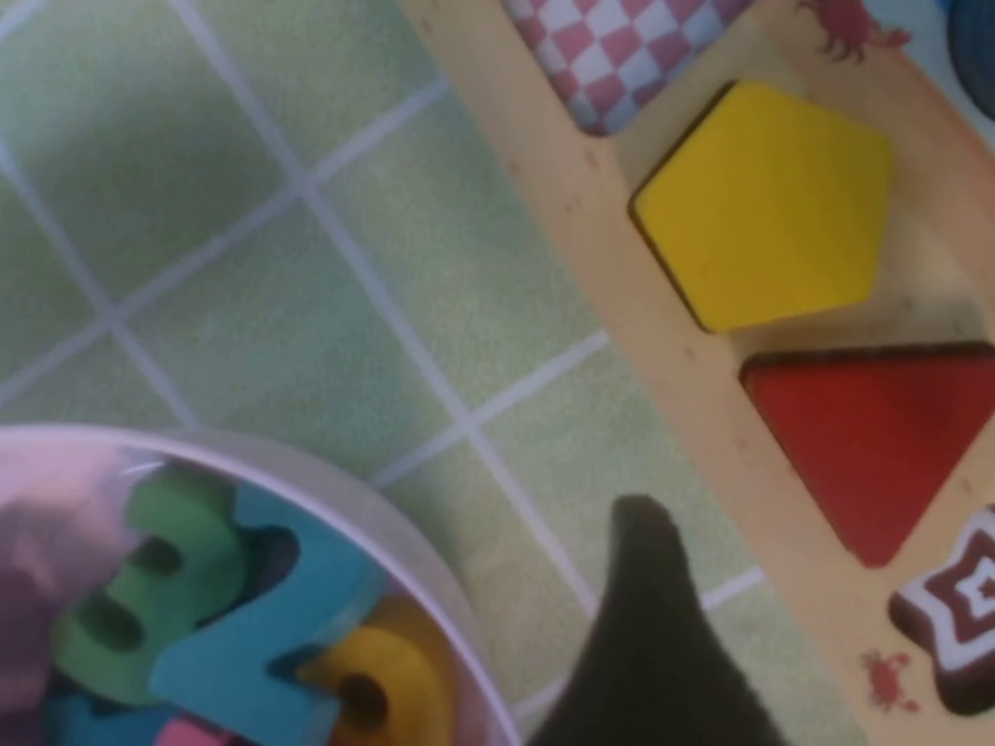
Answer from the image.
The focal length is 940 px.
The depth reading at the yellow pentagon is 6 inches.
